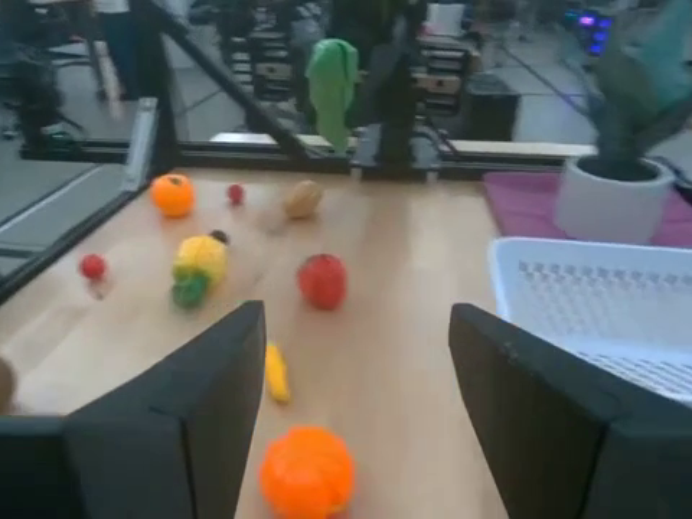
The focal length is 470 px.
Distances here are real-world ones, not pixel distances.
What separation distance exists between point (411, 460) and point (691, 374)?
0.224 metres

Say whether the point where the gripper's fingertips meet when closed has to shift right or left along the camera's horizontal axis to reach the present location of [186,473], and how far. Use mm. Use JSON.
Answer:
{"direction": "left", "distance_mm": 23}

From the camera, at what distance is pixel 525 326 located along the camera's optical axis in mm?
385

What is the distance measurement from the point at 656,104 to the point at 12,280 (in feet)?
2.124

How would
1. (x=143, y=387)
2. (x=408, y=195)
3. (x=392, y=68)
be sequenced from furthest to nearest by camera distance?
(x=408, y=195) → (x=392, y=68) → (x=143, y=387)

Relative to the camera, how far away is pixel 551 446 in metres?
0.073

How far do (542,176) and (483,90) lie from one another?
1926mm

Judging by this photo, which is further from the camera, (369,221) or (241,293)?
(369,221)

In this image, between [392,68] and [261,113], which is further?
[261,113]

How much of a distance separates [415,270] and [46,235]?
42.8 centimetres

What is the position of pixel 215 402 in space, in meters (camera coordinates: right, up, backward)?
(-0.020, -0.022, -0.071)

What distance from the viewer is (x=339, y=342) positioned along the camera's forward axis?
1.269ft

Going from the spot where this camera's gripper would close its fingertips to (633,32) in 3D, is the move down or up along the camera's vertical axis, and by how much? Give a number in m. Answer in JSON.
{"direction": "up", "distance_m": 0.222}

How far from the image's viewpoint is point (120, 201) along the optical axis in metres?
0.616

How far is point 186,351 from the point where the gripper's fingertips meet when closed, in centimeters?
4.4

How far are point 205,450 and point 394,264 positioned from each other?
43.0 cm

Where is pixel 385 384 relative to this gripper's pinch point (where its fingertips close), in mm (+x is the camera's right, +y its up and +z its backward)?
(27, -74, -240)

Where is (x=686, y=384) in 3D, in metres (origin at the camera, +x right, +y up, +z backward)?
(0.241, -0.089, -0.350)

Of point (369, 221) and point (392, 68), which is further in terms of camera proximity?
point (369, 221)

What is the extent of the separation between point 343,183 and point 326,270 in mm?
293

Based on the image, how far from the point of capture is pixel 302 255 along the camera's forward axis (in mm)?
504

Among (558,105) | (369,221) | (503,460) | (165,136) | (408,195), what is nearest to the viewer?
(503,460)

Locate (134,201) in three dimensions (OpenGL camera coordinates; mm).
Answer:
(-293, 81, -626)

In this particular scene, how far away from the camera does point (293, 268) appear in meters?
0.481

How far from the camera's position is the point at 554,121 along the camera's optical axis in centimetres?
326.1

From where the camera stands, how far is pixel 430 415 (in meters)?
0.326

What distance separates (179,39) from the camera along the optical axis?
64.7cm
